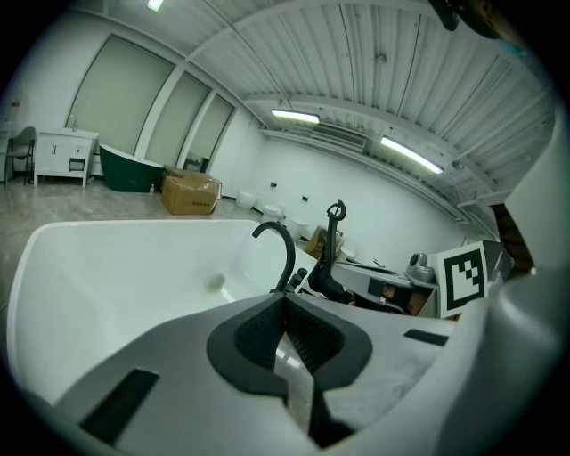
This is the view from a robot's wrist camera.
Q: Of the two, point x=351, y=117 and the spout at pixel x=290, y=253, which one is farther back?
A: Point x=351, y=117.
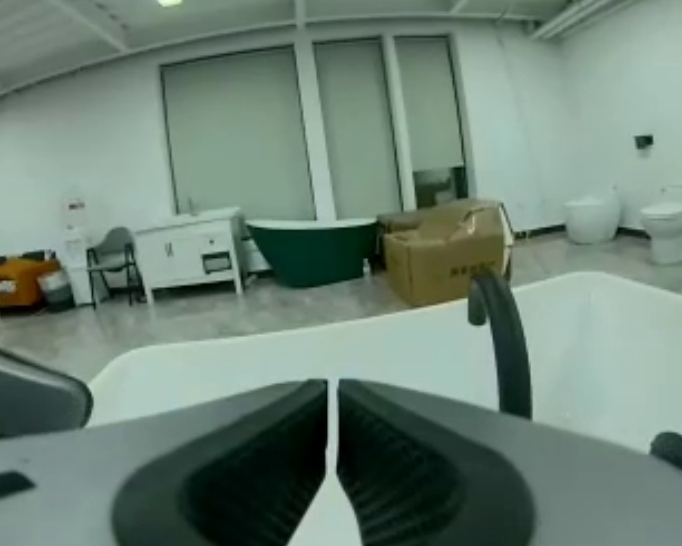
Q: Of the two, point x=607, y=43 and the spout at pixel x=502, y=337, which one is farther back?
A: Point x=607, y=43.
